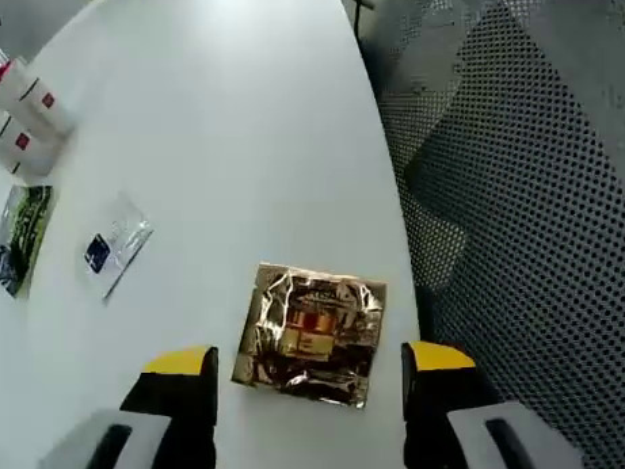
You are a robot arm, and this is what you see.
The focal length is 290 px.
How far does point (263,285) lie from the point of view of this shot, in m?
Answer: 0.137 m, roughly.
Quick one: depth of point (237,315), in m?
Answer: Roughly 0.133 m.
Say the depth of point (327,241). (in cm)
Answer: Point (327,241) sits about 14.2 cm away.
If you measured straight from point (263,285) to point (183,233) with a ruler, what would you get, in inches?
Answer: Roughly 2.3 in in a straight line.
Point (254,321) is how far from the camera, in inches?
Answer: That's 5.1 in.
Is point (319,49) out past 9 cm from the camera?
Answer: Yes.
